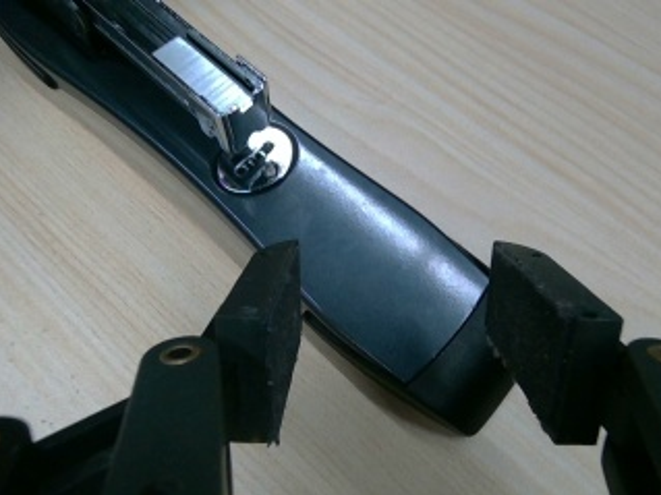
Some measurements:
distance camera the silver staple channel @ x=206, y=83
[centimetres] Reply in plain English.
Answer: Relative to the camera, the silver staple channel @ x=206, y=83 sits at a depth of 13 cm.
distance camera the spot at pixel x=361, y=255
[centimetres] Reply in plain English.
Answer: Relative to the camera, the spot at pixel x=361, y=255 sits at a depth of 14 cm.
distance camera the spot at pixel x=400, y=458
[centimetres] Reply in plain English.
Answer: Relative to the camera, the spot at pixel x=400, y=458 sits at a depth of 13 cm.
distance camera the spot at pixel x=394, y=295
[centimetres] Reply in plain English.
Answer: Relative to the camera, the spot at pixel x=394, y=295 sits at a depth of 14 cm.
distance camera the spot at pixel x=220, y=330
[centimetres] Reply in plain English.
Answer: Relative to the camera, the spot at pixel x=220, y=330 sits at a depth of 7 cm.
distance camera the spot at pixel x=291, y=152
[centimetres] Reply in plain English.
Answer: Relative to the camera, the spot at pixel x=291, y=152 sits at a depth of 15 cm.
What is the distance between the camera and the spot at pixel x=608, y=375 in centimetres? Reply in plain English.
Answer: The spot at pixel x=608, y=375 lies at roughly 7 cm from the camera.
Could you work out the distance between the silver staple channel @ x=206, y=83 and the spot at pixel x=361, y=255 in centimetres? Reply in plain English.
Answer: The vector from the silver staple channel @ x=206, y=83 to the spot at pixel x=361, y=255 has a length of 7 cm.
